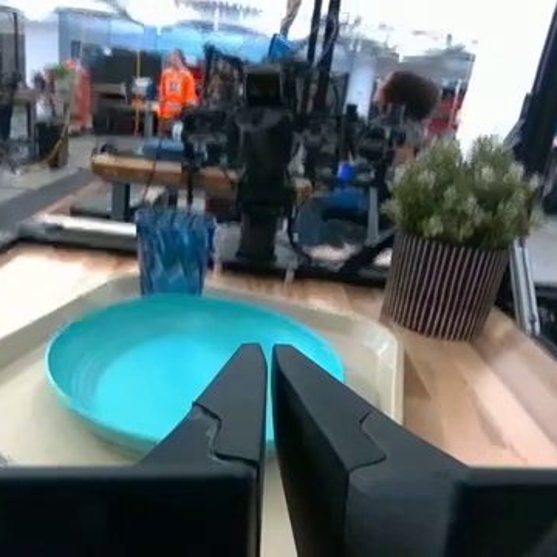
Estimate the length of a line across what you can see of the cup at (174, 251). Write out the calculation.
True size ≈ 8.0 cm
Edge pixels: (138, 251), (211, 251)
Apparent size = 211 - 138 = 73 px
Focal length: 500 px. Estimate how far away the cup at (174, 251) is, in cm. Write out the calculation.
Depth = focal length · true size / apparent size = 500 · 8.0 / 73 = 54.8 cm
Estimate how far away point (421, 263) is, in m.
0.605
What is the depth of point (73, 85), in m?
4.986
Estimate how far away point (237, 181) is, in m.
0.746
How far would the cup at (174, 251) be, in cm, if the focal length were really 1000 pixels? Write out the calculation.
Depth = focal length · true size / apparent size = 1000 · 8.0 / 73 = 109.6 cm
